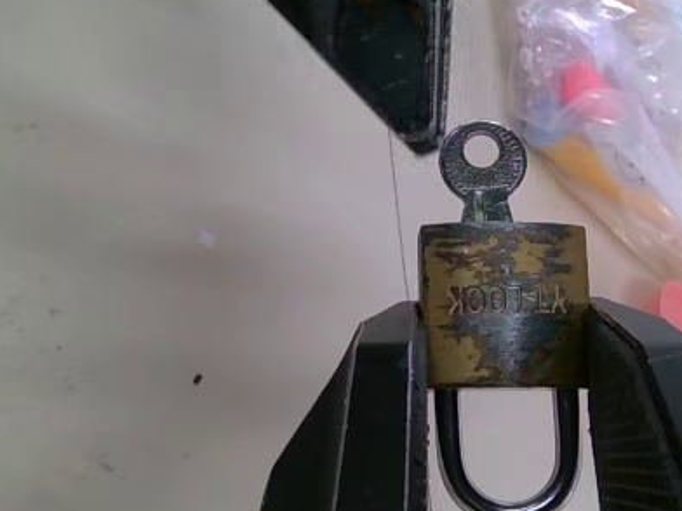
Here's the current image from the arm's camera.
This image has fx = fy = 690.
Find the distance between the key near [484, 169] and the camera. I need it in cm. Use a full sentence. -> In this image, the depth of the key near [484, 169] is roughly 10.8 centimeters.
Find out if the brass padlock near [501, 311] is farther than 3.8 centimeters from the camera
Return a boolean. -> True
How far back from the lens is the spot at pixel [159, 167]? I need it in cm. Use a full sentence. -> Seen from the camera, the spot at pixel [159, 167] lies at a depth of 23.1 centimeters.
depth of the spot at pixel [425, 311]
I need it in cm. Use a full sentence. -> The z-distance from the camera to the spot at pixel [425, 311] is 9.8 centimeters.
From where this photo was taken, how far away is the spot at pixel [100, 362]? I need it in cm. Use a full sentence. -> Looking through the camera, the spot at pixel [100, 362] is about 19.4 centimeters away.
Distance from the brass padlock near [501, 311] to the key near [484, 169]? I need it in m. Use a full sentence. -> The estimated distance from the brass padlock near [501, 311] to the key near [484, 169] is 0.026 meters.
